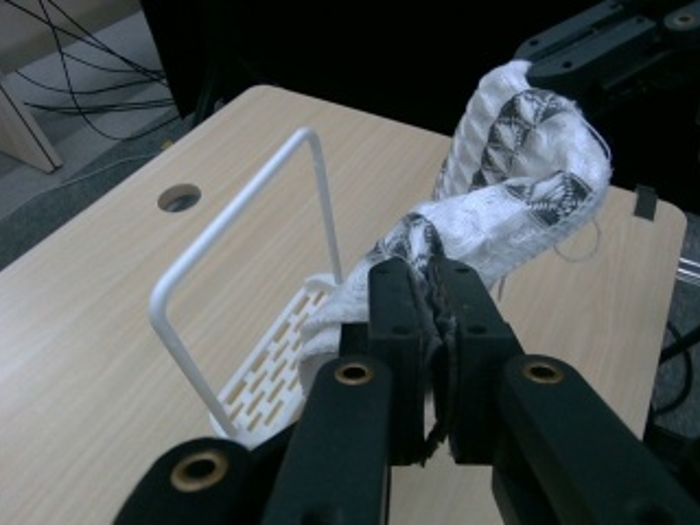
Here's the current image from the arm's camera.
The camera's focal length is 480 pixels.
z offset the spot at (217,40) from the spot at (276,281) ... 0.95 m
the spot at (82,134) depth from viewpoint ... 1.78 m
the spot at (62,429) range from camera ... 0.39 m
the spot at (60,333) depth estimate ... 0.45 m
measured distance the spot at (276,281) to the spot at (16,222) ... 1.38 m
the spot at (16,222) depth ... 1.49 m
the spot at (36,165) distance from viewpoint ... 1.66 m
